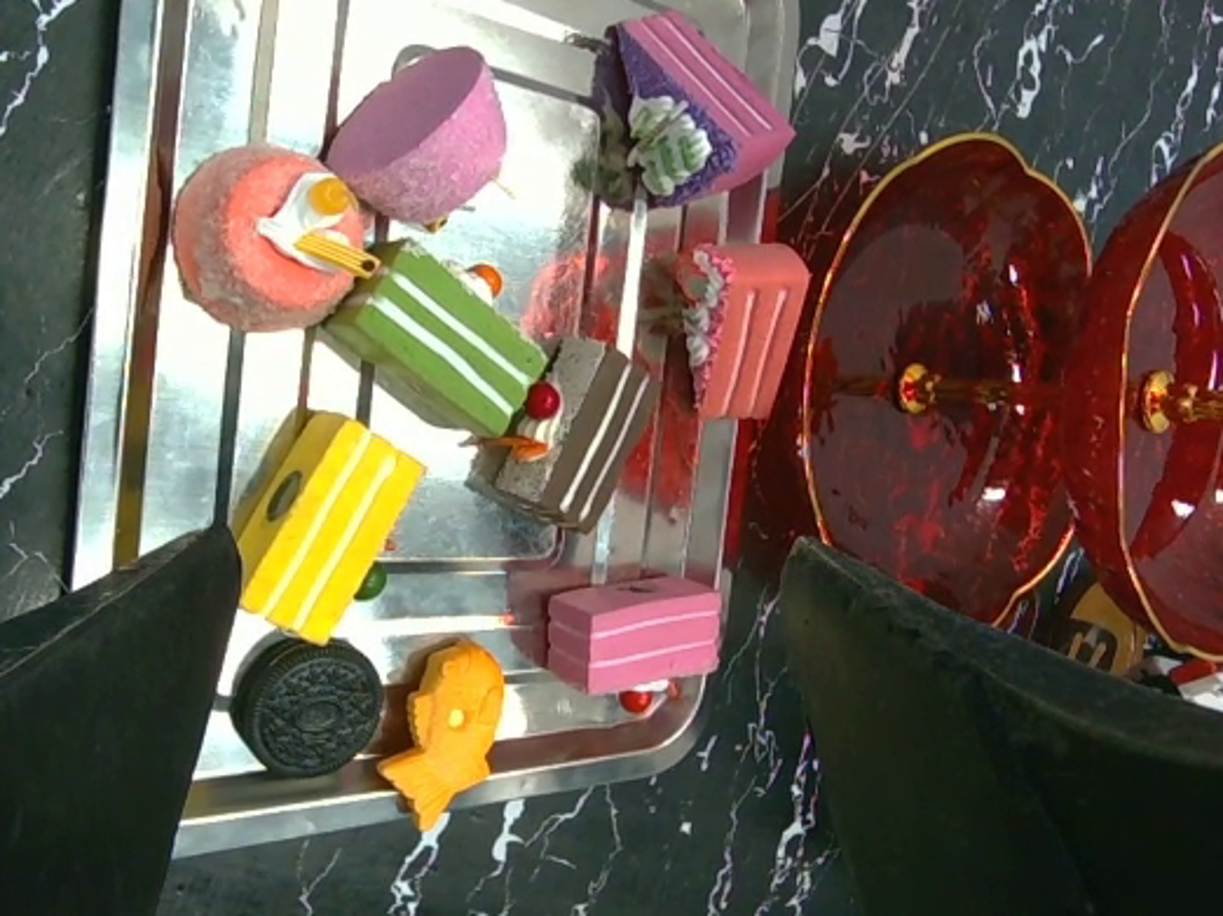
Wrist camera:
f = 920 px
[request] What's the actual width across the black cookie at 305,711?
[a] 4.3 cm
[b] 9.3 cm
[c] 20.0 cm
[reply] [a] 4.3 cm
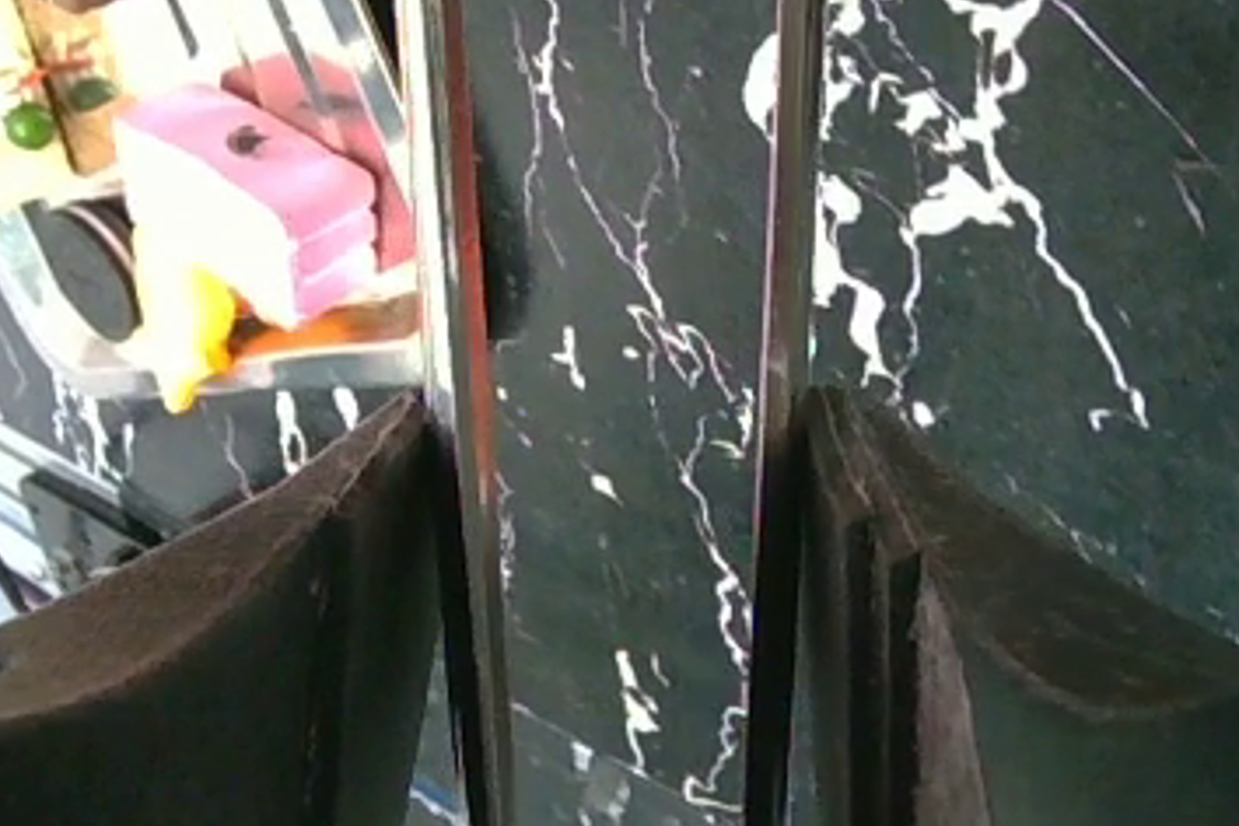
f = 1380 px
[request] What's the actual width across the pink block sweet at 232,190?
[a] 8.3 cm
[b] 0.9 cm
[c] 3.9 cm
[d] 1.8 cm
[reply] [c] 3.9 cm
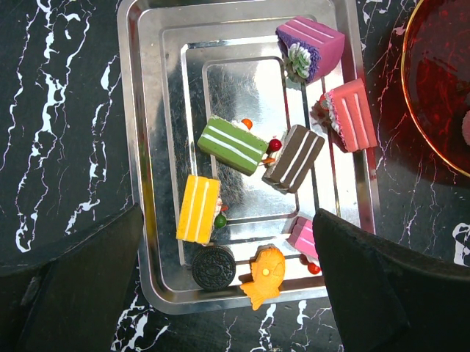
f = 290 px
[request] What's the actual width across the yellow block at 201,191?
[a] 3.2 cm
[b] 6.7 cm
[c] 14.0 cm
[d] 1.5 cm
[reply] [a] 3.2 cm
